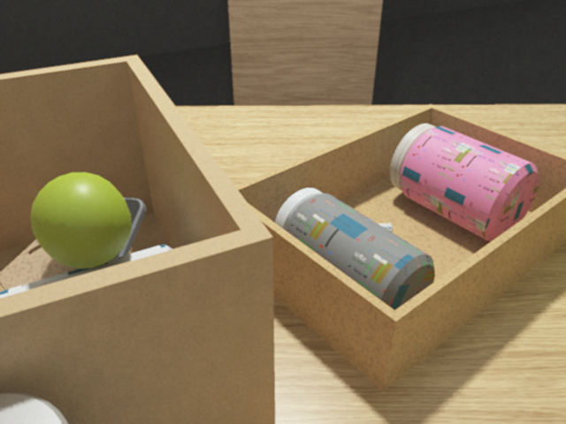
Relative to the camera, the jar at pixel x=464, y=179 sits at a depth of 486 millimeters.
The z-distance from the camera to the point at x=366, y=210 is 559 millimeters.
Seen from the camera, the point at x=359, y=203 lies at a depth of 570 millimeters.
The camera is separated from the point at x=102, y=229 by 311 millimeters.
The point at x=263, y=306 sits 276 millimeters from the camera.
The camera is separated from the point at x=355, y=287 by 359 millimeters.
